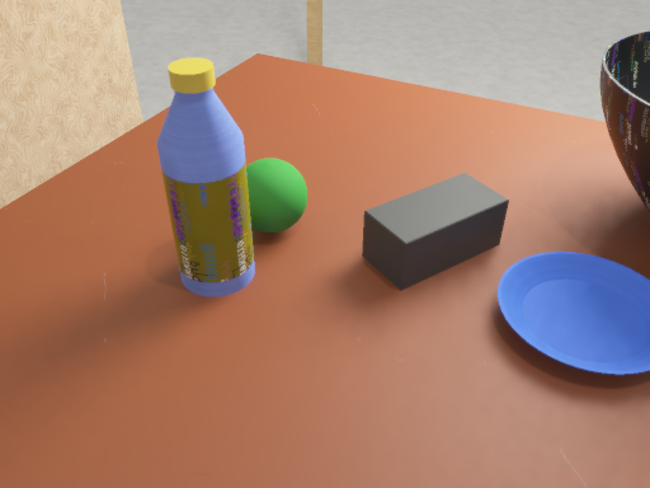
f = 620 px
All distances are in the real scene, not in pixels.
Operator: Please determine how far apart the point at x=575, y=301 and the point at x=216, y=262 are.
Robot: 283 mm
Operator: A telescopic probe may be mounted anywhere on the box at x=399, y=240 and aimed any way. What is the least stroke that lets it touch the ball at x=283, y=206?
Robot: 60 mm
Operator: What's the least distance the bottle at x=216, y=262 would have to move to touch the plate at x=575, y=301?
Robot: 197 mm
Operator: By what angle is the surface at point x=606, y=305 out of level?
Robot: 0°
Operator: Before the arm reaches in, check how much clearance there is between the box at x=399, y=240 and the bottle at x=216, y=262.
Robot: 93 mm
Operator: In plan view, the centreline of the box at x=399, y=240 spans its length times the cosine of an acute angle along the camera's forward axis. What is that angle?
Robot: 57°
